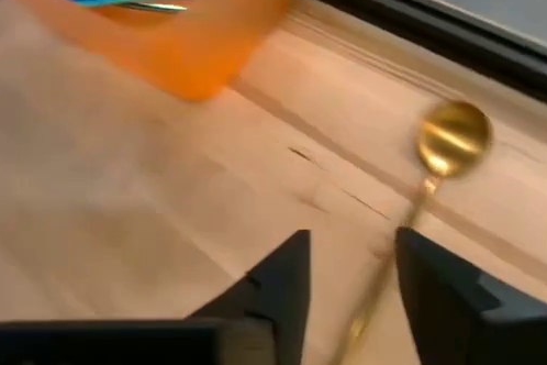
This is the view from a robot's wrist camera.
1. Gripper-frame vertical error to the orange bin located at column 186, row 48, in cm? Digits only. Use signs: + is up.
5.6
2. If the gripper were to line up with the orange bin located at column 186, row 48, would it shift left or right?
left
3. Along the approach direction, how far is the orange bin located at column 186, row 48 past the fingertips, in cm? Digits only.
11.5
